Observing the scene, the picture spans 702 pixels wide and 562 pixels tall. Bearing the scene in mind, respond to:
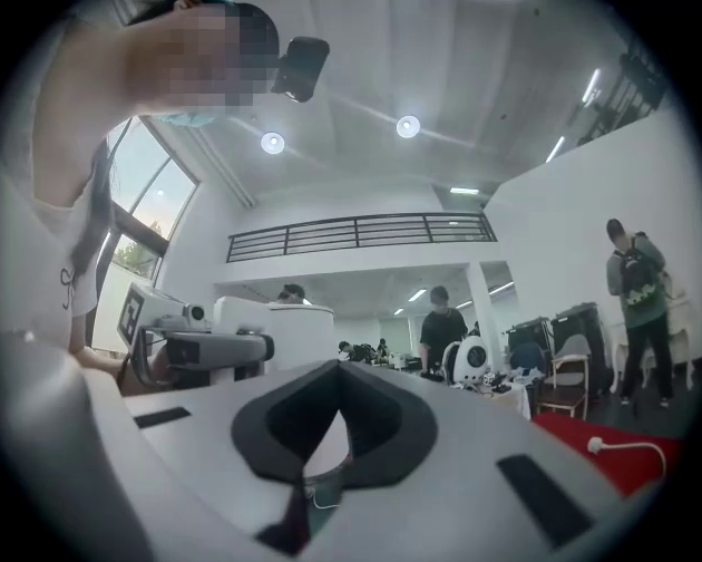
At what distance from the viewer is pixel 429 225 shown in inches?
132.93

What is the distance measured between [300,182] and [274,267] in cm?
253.8

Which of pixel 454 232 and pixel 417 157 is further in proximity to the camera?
pixel 417 157

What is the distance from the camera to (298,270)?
3.045 metres

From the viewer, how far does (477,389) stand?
0.964m

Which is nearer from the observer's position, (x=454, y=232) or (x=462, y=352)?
(x=462, y=352)

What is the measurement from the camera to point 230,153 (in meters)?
2.866

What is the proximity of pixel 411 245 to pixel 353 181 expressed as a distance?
237.8 cm

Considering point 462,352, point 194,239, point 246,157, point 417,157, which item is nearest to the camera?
point 462,352

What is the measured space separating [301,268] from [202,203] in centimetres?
263.2

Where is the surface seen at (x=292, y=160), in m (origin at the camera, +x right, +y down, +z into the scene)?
(-1.415, -2.983, 3.493)

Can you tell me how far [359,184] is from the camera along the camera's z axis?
391.6 cm

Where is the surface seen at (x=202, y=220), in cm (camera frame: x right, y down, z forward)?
(-307.0, -127.1, 267.6)

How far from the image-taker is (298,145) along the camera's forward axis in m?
3.478

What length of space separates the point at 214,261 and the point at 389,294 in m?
4.543

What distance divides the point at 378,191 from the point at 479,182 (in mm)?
3515

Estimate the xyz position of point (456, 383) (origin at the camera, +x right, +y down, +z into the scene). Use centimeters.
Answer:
(86.5, 82.9, 113.3)

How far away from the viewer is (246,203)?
378.7 centimetres

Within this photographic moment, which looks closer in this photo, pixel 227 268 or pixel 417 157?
pixel 227 268

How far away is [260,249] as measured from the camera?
3426 mm

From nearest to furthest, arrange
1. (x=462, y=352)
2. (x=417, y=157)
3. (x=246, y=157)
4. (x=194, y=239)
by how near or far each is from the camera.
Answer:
1. (x=462, y=352)
2. (x=194, y=239)
3. (x=246, y=157)
4. (x=417, y=157)

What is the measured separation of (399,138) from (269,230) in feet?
13.285

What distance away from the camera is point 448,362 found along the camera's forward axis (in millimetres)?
1286
